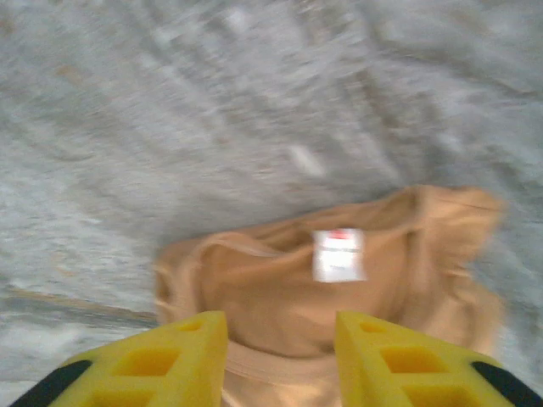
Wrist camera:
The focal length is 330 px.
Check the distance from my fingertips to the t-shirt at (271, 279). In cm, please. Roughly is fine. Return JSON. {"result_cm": 10}
